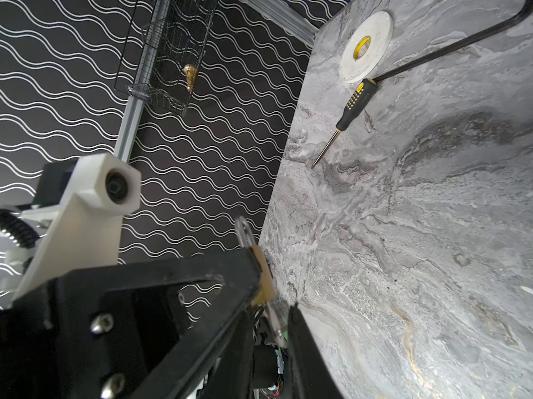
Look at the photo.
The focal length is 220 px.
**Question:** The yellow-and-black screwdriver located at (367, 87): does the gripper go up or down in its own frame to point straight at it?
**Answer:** up

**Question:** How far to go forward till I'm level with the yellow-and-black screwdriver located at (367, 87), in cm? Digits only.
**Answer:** 34.6

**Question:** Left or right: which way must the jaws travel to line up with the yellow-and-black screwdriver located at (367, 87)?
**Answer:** right

